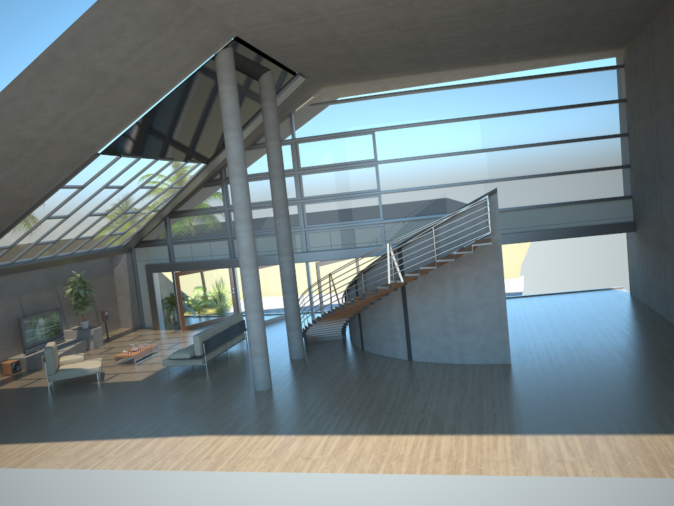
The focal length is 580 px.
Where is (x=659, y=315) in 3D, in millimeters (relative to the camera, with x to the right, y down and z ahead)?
(8195, 1582, 14846)

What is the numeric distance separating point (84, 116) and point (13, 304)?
330 inches

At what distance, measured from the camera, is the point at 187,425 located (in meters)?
10.4

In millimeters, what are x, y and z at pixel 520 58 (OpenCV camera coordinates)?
(5097, -5390, 16229)

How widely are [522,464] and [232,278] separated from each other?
48.1 feet

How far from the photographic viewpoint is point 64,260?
17.1 m

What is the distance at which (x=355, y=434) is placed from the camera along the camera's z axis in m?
9.26

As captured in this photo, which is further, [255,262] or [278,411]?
[255,262]

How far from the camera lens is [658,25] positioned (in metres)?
13.2

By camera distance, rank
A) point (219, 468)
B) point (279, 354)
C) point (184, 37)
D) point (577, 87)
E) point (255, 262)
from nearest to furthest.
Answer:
point (219, 468) → point (184, 37) → point (255, 262) → point (279, 354) → point (577, 87)

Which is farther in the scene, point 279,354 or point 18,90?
point 279,354

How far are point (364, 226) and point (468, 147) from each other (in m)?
3.81

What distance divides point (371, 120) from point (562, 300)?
26.4ft

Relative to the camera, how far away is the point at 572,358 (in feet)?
39.5

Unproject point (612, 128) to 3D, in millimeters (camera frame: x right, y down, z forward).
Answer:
(7922, -3587, 16787)

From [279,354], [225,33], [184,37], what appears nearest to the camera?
[184,37]

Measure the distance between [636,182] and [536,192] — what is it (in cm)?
265

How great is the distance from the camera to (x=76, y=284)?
706 inches

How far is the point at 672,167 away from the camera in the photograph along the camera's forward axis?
13.1 meters

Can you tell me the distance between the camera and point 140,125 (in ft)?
40.4

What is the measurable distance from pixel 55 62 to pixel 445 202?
11.4 metres

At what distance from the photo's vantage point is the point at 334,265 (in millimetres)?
18324

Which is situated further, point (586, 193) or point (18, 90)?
point (586, 193)
